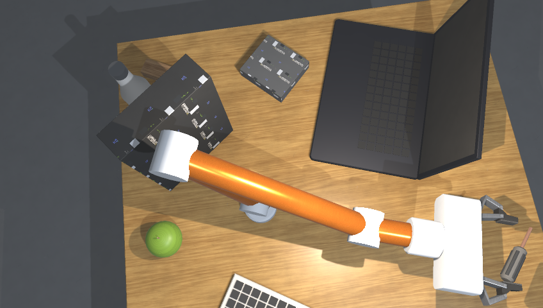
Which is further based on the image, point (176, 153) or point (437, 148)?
point (437, 148)

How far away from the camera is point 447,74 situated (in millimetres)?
851

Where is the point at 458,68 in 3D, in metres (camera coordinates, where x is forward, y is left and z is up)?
(0.812, -0.365, 0.166)

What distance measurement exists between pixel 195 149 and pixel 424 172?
1.685ft

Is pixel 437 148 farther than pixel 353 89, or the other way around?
pixel 353 89

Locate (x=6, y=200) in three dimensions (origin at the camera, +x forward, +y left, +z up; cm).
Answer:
(170.5, 108.8, -19.0)

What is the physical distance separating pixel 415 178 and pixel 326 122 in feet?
0.737

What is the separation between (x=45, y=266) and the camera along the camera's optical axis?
1.631 m

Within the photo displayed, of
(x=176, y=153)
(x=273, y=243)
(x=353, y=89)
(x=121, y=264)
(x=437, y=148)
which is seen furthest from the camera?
(x=121, y=264)

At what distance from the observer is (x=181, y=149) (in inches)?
21.17

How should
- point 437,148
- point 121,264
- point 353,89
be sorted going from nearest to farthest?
point 437,148
point 353,89
point 121,264

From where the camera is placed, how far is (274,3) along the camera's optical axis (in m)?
1.887

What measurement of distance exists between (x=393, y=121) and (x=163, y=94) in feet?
1.678

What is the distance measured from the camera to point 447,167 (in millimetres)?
766

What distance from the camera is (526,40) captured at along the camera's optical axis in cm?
179.2

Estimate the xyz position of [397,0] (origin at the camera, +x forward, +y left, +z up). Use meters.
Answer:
(1.866, -0.565, 0.688)

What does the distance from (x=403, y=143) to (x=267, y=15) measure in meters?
1.177

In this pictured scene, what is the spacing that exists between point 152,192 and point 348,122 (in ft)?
1.505

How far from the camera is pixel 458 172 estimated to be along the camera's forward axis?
2.946ft

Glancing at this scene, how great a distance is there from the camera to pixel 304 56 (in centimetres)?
98.2

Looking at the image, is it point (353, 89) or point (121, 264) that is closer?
point (353, 89)

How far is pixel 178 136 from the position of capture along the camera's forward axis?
1.767ft

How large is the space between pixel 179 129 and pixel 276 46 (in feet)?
1.158
